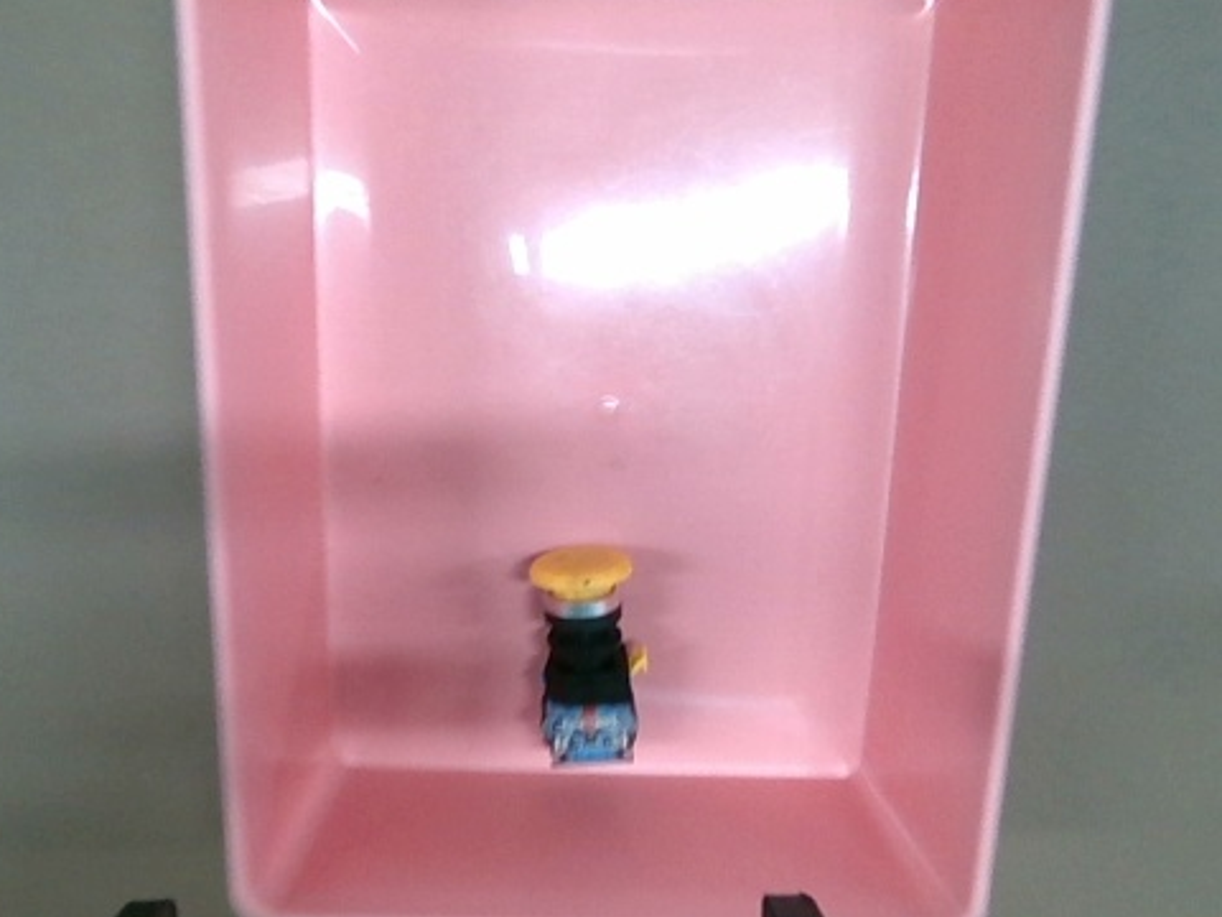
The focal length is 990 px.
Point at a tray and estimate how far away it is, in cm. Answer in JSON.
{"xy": [266, 576], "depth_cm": 32.9}
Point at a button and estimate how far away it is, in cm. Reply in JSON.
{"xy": [586, 658], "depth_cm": 36.8}
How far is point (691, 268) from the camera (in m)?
0.361
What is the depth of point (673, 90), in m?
0.346
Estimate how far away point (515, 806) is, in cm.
38.4
